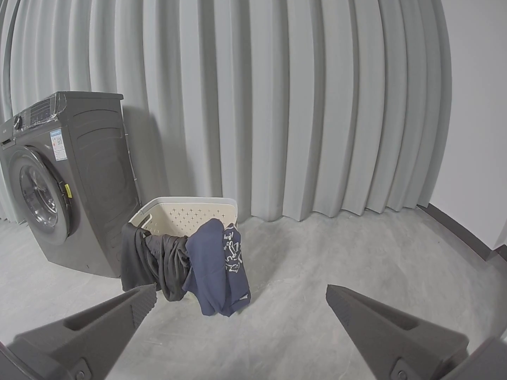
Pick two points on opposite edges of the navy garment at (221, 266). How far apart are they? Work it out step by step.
Physical size ≈ 16.4 cm
Endpoints: (189, 272), (242, 263)
Size in the image = √((242 - 189)² + (272 - 263)²) = 54 px
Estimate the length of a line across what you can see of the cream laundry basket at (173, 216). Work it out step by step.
Physical size ≈ 40.7 cm
Endpoints: (133, 216), (236, 217)
Size in the image = √((236 - 133)² + (217 - 216)²) = 103 px
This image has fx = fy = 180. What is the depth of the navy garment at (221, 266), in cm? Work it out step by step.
Depth = focal length × physical size / size in the image = 180 × 16.4 / 54 = 54.7 cm
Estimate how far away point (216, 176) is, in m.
1.09
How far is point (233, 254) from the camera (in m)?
0.52
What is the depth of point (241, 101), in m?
0.90
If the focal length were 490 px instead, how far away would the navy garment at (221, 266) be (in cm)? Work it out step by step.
Depth = focal length × physical size / size in the image = 490 × 16.4 / 54 = 148.8 cm
